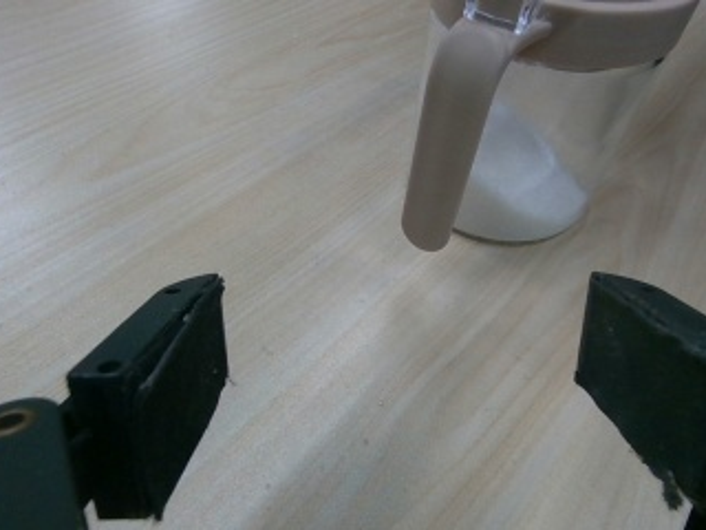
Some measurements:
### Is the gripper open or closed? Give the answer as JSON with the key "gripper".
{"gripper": "open"}

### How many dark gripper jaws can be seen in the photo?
There are two dark gripper jaws in view.

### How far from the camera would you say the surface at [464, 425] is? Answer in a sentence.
I'd estimate 0.144 m.

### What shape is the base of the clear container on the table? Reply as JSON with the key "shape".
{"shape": "round"}

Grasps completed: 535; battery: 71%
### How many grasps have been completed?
535 grasps have been completed.

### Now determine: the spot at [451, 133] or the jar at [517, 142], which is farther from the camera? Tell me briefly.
Farther: the jar

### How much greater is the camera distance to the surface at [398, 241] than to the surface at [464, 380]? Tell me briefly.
Roughly 0.037 m.

